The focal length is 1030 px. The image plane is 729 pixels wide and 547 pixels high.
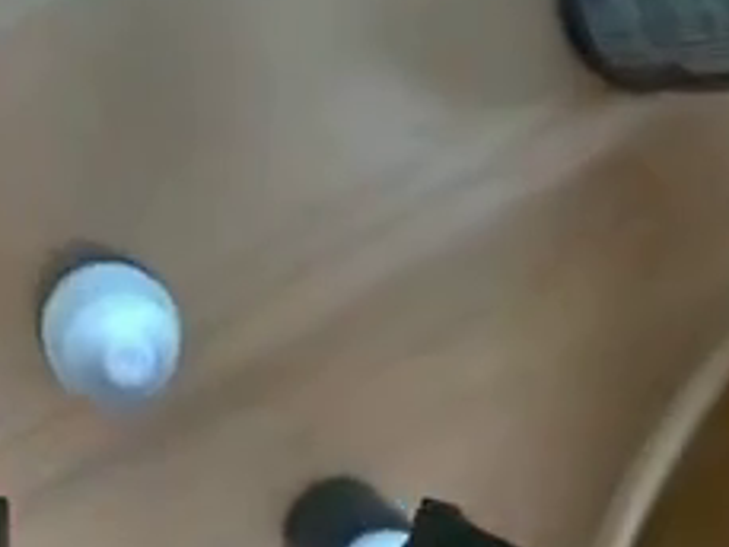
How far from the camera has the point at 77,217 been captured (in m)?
0.153

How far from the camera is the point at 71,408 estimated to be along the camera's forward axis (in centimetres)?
15.7

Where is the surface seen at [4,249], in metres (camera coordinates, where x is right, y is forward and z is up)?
(-0.054, 0.150, 0.004)

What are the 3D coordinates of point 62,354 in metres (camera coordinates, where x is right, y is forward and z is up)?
(-0.037, 0.122, -0.010)

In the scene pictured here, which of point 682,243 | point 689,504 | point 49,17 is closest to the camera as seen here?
point 49,17

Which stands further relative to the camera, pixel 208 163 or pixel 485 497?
pixel 485 497

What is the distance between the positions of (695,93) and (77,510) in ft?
0.375

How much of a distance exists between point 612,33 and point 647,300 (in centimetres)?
4.7

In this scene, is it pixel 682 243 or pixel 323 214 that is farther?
pixel 682 243

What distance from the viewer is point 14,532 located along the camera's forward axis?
156 mm

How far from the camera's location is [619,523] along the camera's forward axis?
0.163 metres

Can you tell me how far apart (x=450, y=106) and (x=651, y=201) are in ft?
0.128

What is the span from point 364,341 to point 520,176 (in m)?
0.036

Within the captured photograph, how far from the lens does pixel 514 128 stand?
176mm

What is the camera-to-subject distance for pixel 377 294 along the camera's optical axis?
0.172 meters

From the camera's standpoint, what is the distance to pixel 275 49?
16.0cm

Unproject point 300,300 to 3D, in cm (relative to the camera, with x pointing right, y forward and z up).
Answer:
(-1.1, 16.8, -0.4)

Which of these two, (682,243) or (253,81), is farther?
(682,243)

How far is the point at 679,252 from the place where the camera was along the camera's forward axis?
0.621 ft

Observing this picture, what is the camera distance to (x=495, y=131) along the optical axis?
0.175 metres

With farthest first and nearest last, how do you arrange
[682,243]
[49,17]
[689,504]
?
[682,243]
[689,504]
[49,17]

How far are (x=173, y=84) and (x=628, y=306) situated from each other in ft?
0.281

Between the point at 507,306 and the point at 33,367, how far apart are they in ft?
0.258
